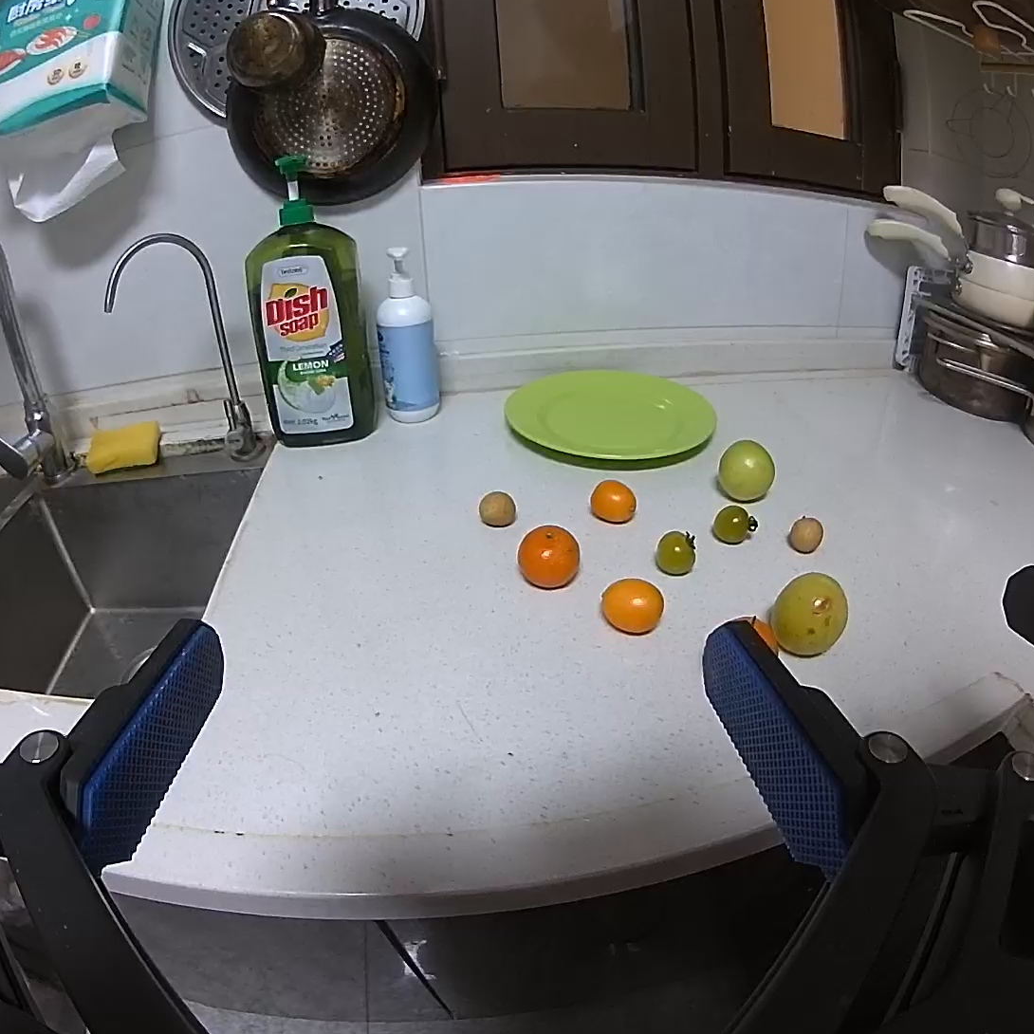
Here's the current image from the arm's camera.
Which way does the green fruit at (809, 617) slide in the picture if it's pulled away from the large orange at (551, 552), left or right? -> right
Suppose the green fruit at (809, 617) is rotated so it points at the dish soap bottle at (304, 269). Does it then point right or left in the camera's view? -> left
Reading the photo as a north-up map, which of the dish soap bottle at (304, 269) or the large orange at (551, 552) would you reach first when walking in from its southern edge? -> the large orange
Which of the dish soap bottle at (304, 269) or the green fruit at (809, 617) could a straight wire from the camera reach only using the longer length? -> the dish soap bottle
